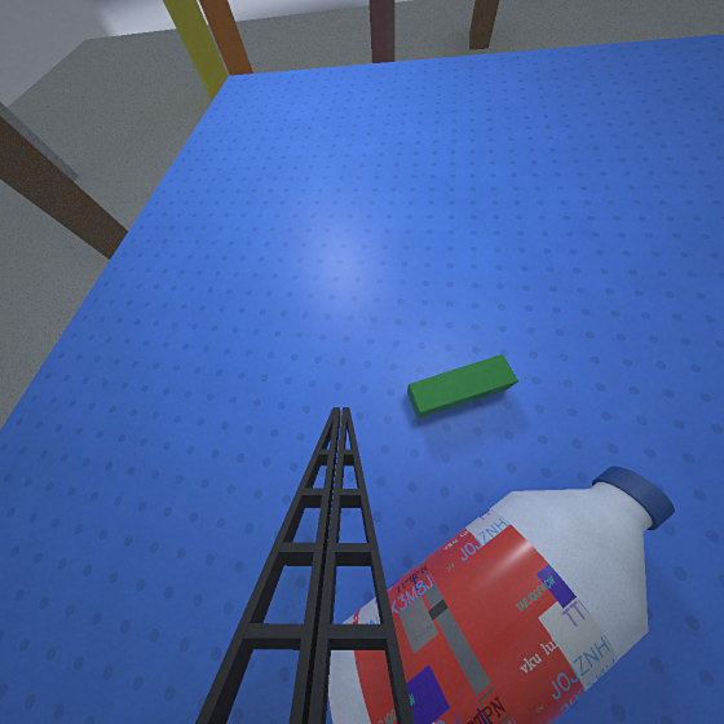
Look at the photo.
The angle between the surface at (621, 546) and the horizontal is 30°.
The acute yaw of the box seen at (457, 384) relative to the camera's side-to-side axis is 17°.
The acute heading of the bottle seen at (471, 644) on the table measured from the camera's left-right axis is 33°.
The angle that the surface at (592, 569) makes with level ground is 9°.
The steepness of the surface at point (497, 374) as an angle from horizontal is 0°.
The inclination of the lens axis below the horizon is 67°.
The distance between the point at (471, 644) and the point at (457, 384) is 13.5 centimetres.
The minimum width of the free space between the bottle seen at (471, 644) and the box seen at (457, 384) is 6.3 centimetres.
